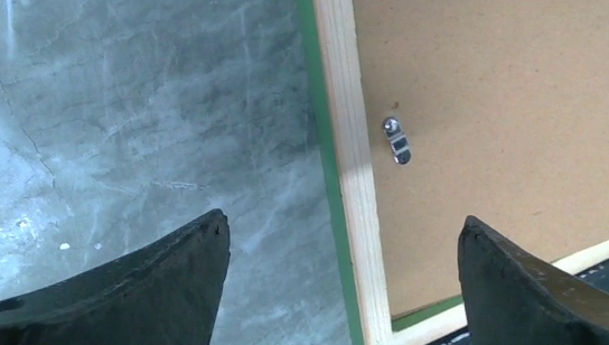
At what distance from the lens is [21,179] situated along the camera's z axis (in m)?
0.178

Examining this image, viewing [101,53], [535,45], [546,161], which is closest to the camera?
[101,53]

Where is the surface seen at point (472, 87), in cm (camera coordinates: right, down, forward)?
(7.8, -3.9, 21.4)

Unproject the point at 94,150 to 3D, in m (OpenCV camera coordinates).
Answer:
(-0.074, -0.008, 0.183)

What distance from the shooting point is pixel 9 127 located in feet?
0.564

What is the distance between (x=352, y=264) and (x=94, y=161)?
0.112m

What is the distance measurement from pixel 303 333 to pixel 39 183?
0.132m

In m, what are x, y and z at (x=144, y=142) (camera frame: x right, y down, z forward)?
(-0.058, -0.011, 0.187)

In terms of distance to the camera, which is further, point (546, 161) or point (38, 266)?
point (546, 161)

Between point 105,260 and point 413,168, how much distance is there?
0.133 m

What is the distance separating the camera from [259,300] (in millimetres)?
225

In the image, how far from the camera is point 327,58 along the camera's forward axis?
7.28 inches

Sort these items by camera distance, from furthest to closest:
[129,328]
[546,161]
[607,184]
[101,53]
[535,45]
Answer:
[607,184]
[546,161]
[535,45]
[101,53]
[129,328]

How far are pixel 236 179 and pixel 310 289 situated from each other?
67 millimetres

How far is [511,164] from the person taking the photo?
0.775 ft

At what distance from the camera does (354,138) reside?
0.652 feet

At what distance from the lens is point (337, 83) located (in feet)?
0.620

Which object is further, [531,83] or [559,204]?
[559,204]

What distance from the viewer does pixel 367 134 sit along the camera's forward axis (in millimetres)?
202

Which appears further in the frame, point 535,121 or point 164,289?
point 535,121

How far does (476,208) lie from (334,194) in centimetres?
7.9

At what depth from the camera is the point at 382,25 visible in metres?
0.191

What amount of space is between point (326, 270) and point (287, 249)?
0.080 ft
